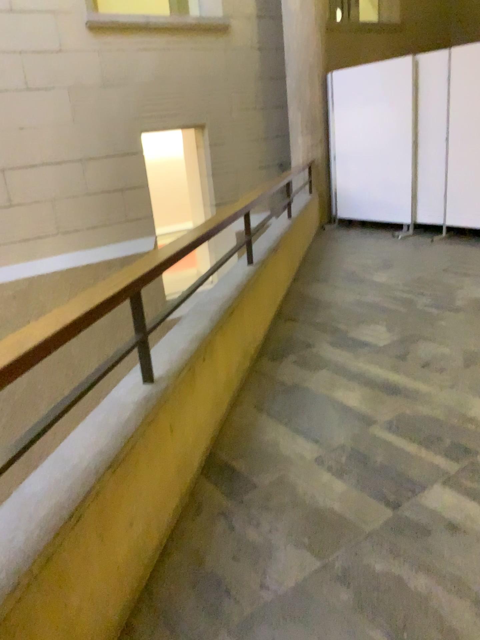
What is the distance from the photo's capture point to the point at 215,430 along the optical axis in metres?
2.55

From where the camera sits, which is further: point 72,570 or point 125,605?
point 125,605

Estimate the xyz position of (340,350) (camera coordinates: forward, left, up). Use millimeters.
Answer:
(3396, -644, -236)

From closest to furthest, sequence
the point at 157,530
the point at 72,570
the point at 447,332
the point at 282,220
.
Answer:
the point at 72,570, the point at 157,530, the point at 447,332, the point at 282,220

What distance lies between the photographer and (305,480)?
85.7 inches

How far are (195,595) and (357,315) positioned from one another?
2672 millimetres

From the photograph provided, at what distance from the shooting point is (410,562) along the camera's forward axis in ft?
5.65

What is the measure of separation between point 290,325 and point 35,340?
2.74 metres

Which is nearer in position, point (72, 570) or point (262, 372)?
point (72, 570)

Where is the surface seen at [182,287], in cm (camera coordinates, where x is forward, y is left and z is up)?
(301, 32, 14)

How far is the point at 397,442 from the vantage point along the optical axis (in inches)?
92.8

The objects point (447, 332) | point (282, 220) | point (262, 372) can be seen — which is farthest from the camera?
point (282, 220)

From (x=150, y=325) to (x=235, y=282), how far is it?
1157 millimetres

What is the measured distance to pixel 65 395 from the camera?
4.96 feet

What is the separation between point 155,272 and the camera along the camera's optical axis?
2.01 meters

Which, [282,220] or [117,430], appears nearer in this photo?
[117,430]

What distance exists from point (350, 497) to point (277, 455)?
415mm

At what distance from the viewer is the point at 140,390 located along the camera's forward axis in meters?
2.01

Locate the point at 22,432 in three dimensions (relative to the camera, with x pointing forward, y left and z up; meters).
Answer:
(1.30, 0.53, -0.29)

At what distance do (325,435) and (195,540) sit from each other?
832 millimetres

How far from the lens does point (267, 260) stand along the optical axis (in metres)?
3.95

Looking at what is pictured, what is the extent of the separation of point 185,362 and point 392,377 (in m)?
1.32

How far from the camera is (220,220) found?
296cm
